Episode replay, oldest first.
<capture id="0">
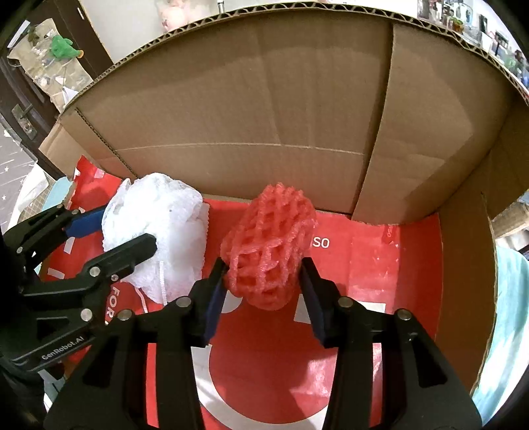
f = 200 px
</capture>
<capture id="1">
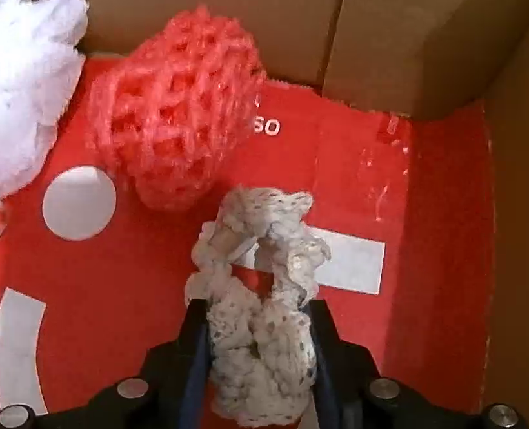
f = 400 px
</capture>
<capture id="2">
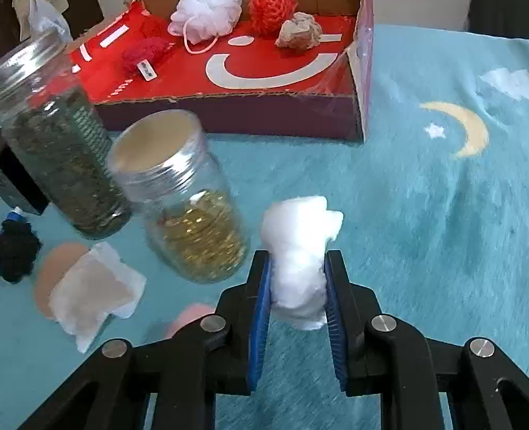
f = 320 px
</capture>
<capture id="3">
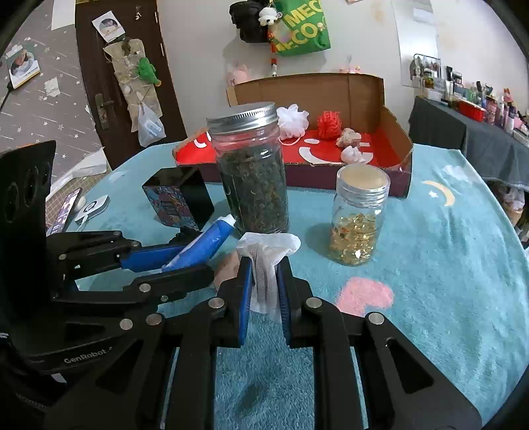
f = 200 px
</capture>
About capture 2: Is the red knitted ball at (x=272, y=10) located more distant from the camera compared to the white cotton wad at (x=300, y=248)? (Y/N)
Y
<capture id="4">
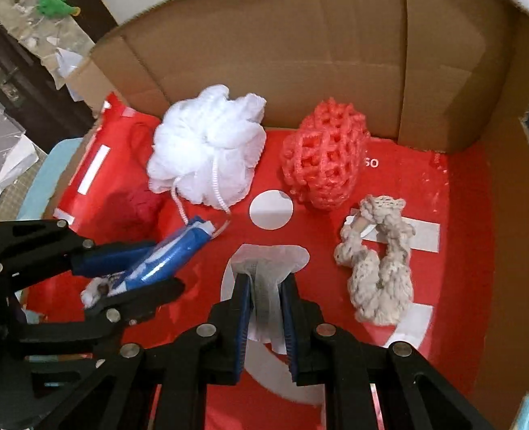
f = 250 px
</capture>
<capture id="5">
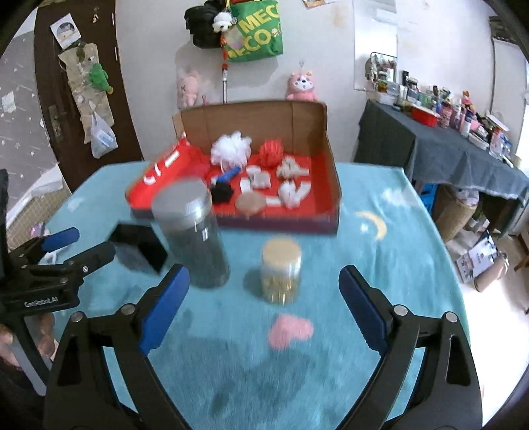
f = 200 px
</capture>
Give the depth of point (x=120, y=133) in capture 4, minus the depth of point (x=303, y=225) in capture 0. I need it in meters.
0.13 m
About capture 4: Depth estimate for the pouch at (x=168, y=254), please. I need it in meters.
0.13 m
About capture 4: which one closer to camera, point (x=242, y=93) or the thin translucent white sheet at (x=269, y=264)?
The thin translucent white sheet at (x=269, y=264)
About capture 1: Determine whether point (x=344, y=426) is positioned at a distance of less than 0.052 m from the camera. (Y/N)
N
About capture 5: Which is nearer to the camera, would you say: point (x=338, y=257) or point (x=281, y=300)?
Point (x=281, y=300)
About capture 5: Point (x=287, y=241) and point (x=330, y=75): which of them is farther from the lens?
Point (x=330, y=75)
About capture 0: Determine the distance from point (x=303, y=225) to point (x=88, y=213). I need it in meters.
0.16 m
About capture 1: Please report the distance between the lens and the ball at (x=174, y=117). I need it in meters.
0.10 m
